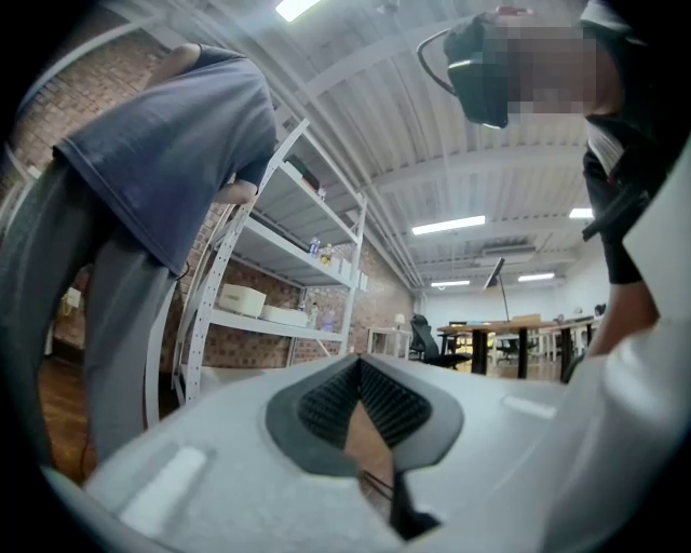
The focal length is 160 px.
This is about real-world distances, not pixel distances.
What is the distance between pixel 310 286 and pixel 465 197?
9.903 feet

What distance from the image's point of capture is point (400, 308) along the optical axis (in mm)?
4322

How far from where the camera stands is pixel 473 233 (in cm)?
298.4

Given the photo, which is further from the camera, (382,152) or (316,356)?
(382,152)

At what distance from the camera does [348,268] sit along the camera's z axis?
2390 millimetres

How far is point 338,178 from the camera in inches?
50.33

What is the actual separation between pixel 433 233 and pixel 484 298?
3.120 metres

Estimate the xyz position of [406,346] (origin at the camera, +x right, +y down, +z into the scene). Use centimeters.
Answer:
(122.8, 151.3, 314.5)

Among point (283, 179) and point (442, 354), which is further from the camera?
point (442, 354)

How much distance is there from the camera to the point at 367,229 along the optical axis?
3017 millimetres

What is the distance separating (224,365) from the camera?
916mm

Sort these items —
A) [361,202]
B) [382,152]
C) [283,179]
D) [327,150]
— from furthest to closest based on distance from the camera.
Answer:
1. [382,152]
2. [327,150]
3. [361,202]
4. [283,179]

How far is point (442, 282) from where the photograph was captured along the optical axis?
5.007m

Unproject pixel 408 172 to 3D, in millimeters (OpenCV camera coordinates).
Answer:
(877, -1473, 2051)

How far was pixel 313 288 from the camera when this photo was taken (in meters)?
1.801

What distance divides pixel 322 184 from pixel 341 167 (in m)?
0.958

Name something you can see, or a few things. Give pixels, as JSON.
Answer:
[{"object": "grey-blue shirt", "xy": [163, 152]}]

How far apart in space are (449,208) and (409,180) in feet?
3.964
